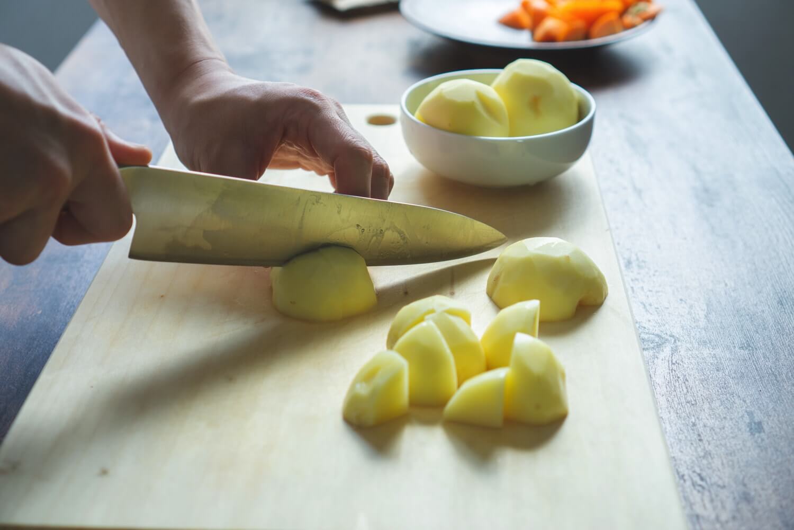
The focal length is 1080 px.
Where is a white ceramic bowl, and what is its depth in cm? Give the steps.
Pixel: (490, 149)
Opposite edges: (403, 133), (584, 153)
Size in the image = √((584 − 403)² + (153 − 133)²) = 182 px
True size ≈ 11.0 cm
Depth = focal length × true size ÷ size in the image = 1080 × 11.0 ÷ 182 = 65.3 cm
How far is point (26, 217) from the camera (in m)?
0.495
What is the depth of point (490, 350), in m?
0.526
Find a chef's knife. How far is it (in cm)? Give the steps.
Pixel: (283, 223)
Opposite edges: (134, 211), (503, 239)
Size in the image = √((503 − 134)² + (239 − 211)²) = 370 px
True size ≈ 19.3 cm
Depth = focal length × true size ÷ size in the image = 1080 × 19.3 ÷ 370 = 56.3 cm
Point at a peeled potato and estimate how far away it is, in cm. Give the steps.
Pixel: (546, 277)
Opposite edges: (490, 271), (605, 283)
Size in the image = √((605 − 490)² + (283 − 271)²) = 116 px
True size ≈ 5.9 cm
Depth = focal length × true size ÷ size in the image = 1080 × 5.9 ÷ 116 = 54.9 cm
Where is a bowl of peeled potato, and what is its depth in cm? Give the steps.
Pixel: (498, 124)
Opposite edges: (402, 125), (592, 121)
Size in the image = √((592 − 402)² + (125 − 121)²) = 190 px
True size ≈ 11.4 cm
Depth = focal length × true size ÷ size in the image = 1080 × 11.4 ÷ 190 = 64.8 cm
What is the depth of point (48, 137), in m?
0.482
